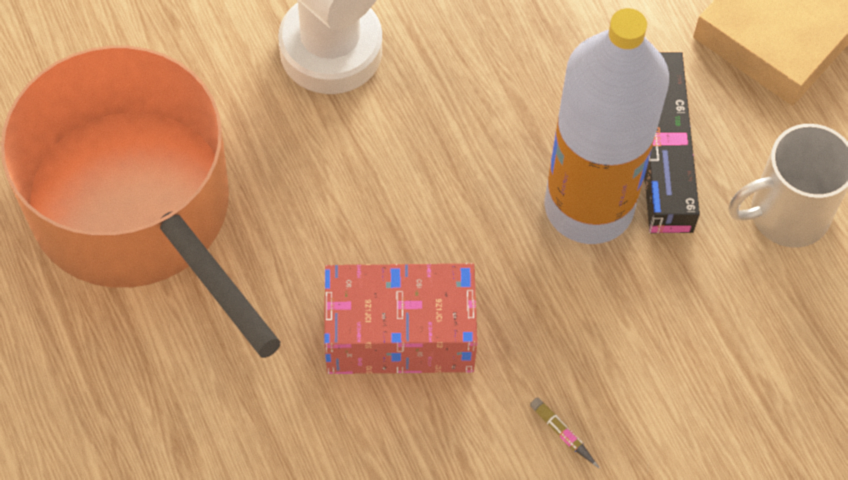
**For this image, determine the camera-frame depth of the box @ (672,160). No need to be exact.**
5 ft

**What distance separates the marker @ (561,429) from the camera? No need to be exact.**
5 ft

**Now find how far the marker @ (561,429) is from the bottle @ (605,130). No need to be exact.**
1 ft

